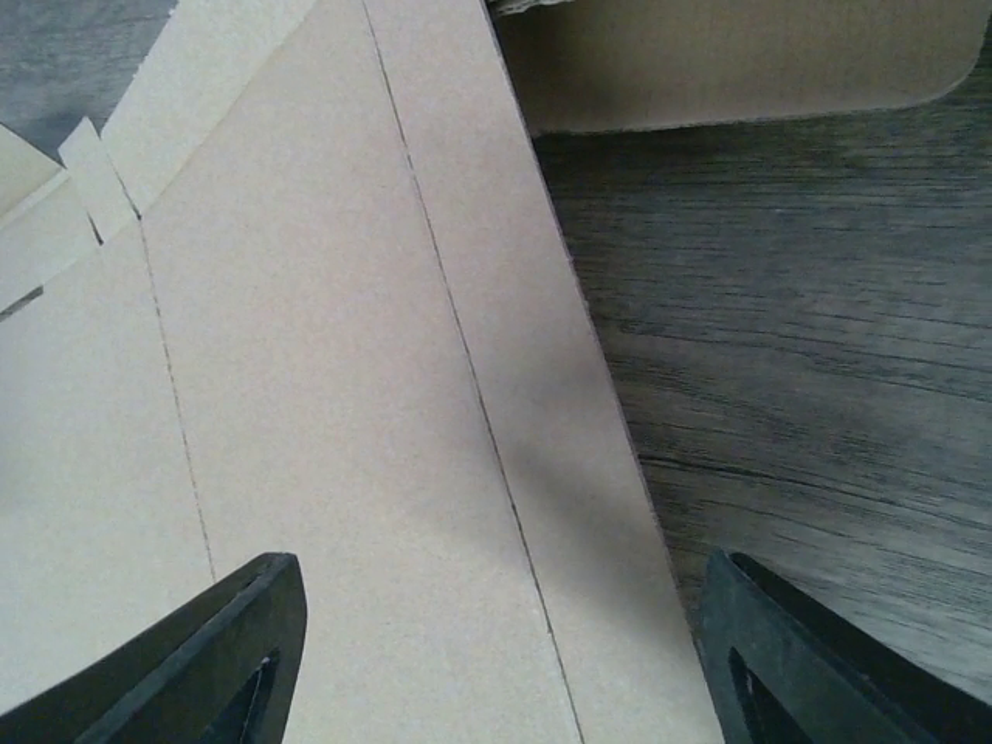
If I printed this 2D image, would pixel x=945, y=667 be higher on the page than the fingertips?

No

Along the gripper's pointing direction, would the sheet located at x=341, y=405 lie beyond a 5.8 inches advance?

No

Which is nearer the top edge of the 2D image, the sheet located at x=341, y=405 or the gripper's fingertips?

The sheet located at x=341, y=405

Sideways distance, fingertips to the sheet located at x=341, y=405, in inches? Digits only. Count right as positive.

-1.8

